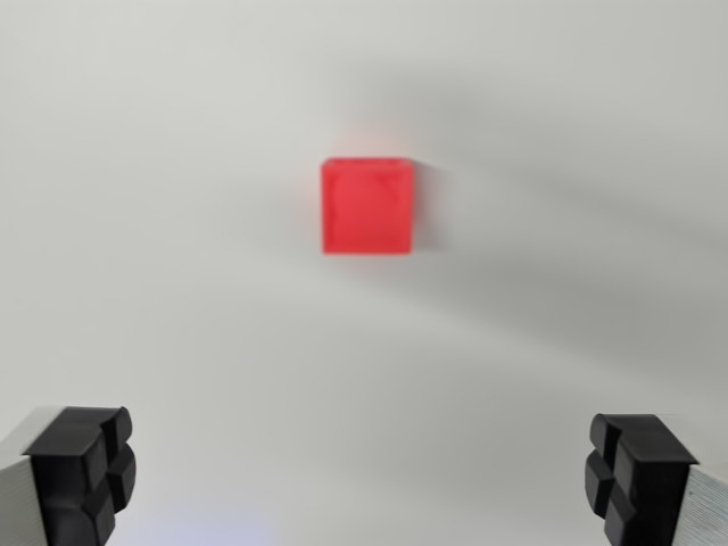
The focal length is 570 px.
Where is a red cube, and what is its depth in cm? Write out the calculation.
Location: (365, 192)
Edge pixels: (322, 205), (411, 205)
Size in the image = 411 - 322 = 89 px
Actual size ~ 5.2 cm
Distance = focal length * actual size / size in the image = 570 * 5.2 / 89 = 33.3 cm
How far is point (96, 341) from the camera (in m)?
0.422
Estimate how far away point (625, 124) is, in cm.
37.7
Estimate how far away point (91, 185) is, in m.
0.390
